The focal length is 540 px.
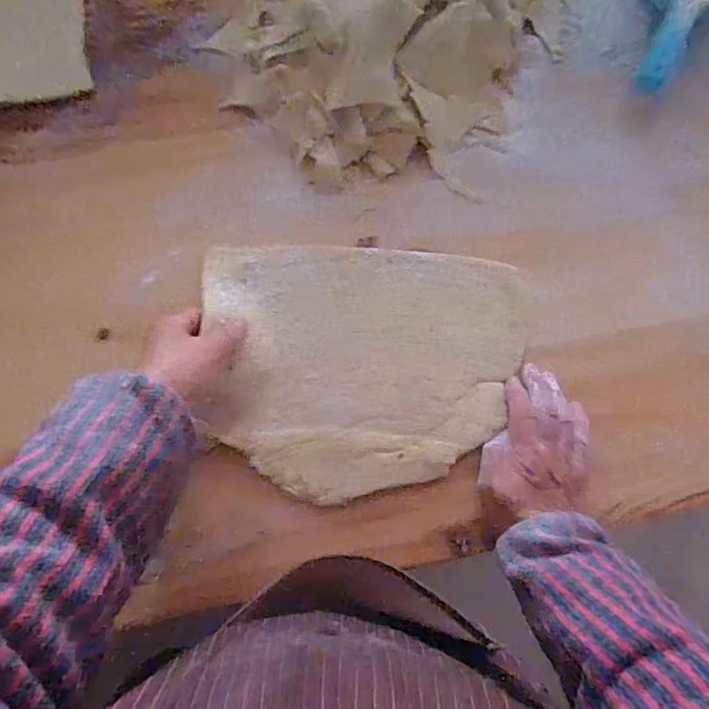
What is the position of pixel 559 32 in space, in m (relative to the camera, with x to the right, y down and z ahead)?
(0.226, -0.356, 0.597)

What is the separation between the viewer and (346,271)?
0.535 metres

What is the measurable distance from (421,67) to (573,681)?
53.2cm

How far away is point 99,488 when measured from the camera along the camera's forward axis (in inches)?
13.15

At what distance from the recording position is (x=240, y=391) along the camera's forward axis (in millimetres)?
502

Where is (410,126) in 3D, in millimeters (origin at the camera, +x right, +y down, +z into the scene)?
(56, -229, 544)

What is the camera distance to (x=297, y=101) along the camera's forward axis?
0.539 metres

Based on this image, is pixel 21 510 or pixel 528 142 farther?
pixel 528 142

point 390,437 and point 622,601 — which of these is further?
point 390,437

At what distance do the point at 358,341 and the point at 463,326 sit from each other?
10.3 cm

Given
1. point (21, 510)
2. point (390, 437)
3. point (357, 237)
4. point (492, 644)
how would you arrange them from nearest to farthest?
point (21, 510) → point (492, 644) → point (390, 437) → point (357, 237)

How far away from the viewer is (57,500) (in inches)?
12.54

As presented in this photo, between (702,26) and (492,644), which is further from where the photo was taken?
(702,26)

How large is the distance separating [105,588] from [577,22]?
0.694m

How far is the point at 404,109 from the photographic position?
1.768 ft

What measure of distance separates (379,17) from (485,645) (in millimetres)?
529

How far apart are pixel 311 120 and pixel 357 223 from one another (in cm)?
11.0

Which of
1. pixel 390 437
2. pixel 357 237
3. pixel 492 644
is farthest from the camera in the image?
pixel 357 237

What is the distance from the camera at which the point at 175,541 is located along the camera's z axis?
474 mm

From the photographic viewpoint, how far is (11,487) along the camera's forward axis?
1.045 ft

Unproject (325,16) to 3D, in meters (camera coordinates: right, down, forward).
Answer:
(-0.027, -0.322, 0.514)

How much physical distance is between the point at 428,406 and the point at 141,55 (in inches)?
19.81

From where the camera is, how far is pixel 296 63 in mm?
532
